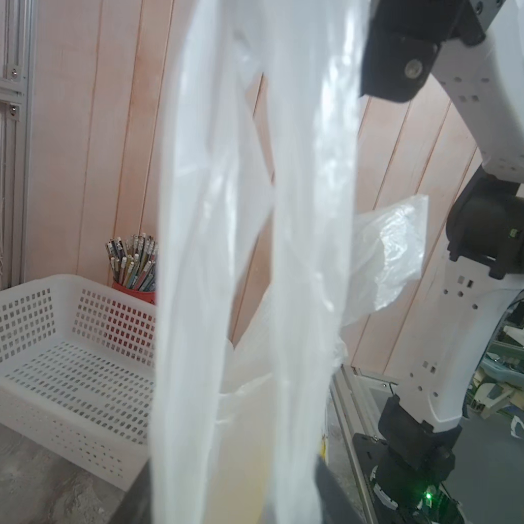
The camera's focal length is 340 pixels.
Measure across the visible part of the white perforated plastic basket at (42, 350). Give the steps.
Physical size ≈ 24.8 cm
Edge pixels: (12, 428), (92, 282)
Size in the image = √((92 - 12)² + (428 - 282)²) = 166 px
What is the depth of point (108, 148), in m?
0.671
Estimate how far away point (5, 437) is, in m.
0.418
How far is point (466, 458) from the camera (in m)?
0.609
